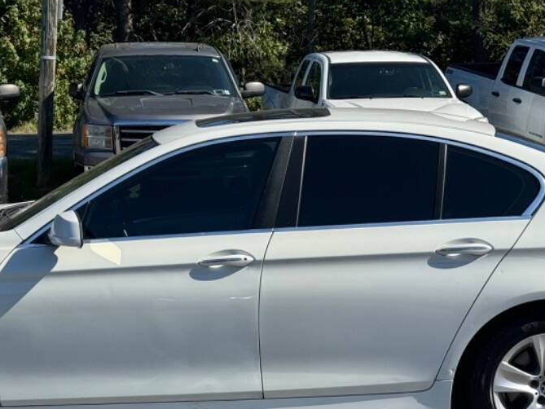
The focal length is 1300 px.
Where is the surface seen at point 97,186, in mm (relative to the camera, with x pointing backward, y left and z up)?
(-6073, 822, 87)

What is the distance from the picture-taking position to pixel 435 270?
5.99 metres

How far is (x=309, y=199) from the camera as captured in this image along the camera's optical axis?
20.0 ft

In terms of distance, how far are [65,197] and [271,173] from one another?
0.98m

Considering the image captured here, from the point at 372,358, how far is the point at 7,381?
1.68 meters

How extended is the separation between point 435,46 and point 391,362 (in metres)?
29.4

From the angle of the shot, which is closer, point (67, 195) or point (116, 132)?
point (67, 195)

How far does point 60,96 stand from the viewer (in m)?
26.0

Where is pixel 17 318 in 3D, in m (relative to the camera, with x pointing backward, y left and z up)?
(-5.85, 1.16, -0.52)

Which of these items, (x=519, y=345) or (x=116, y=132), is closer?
(x=519, y=345)

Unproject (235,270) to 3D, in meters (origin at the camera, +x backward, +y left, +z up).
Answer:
(-5.90, 0.17, -0.30)

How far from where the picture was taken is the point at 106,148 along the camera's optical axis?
1360cm

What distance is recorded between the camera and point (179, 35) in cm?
3412

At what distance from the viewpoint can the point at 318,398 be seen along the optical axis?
599cm

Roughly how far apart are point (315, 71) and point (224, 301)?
11.1 meters

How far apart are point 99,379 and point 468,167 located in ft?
6.54

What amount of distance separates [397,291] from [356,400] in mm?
543

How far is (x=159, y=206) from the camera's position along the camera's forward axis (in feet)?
19.9

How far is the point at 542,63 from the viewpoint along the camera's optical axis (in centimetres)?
1596

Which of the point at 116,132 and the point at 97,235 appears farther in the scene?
the point at 116,132

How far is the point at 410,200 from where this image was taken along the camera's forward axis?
6.14 meters
